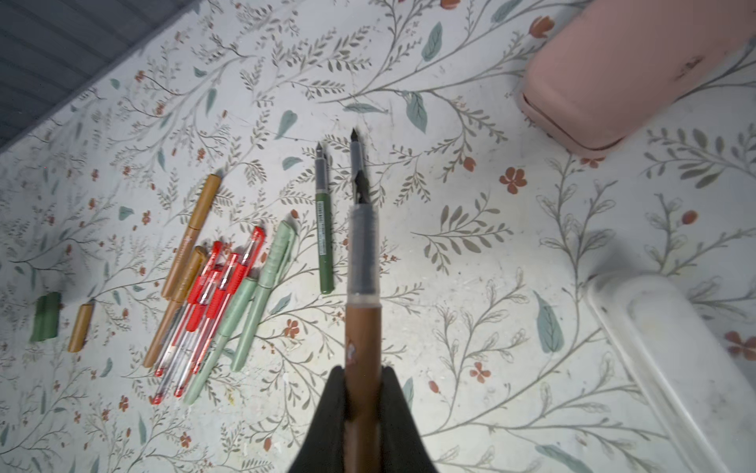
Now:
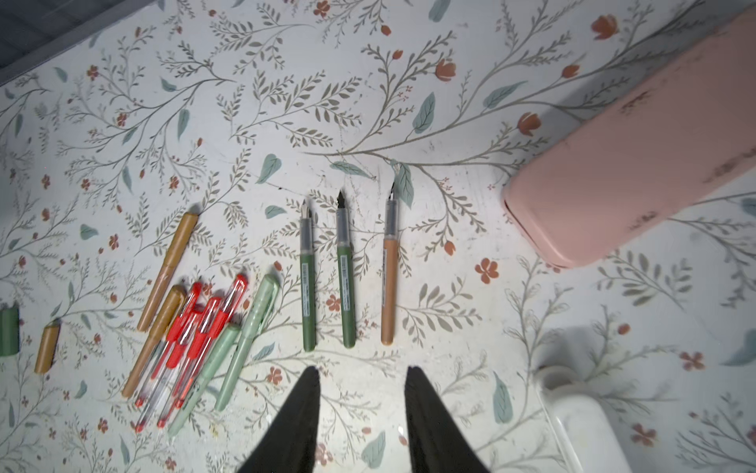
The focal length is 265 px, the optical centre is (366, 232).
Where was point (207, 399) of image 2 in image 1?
[224, 363]
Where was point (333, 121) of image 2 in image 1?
[345, 68]
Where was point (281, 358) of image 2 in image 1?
[298, 309]
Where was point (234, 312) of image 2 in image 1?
[252, 267]
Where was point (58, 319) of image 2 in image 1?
[93, 299]
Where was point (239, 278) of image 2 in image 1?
[257, 230]
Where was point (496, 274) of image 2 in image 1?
[524, 182]
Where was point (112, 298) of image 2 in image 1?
[141, 271]
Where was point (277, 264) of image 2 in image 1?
[293, 212]
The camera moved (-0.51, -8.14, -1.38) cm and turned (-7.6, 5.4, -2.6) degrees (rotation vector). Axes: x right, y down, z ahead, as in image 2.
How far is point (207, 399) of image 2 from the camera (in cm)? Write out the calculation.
In image 1: (224, 363)
Lens distortion: small, but non-square pixels can throw off triangulation
Depth by eye ≈ 27.1 cm
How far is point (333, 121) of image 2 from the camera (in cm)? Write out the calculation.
In image 1: (345, 68)
Lens distortion: small, but non-square pixels can throw off triangulation
Depth by eye ≈ 23.6 cm
